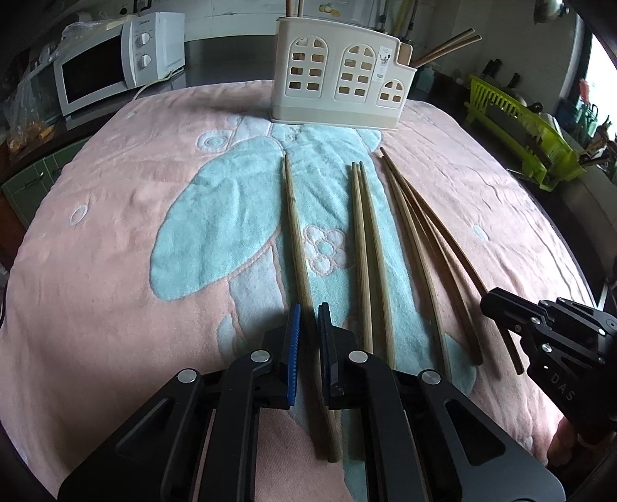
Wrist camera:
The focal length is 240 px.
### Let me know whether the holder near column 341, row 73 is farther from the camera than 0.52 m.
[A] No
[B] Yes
A

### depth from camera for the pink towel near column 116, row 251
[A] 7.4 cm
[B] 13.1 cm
B

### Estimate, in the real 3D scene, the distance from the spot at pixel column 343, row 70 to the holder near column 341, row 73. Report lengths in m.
0.005 m

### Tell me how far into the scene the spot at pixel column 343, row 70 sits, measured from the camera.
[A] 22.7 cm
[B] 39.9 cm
A

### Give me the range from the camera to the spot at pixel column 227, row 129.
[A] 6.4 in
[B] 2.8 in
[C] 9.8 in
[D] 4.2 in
C

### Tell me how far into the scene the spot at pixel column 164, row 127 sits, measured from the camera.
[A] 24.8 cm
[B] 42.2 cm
A

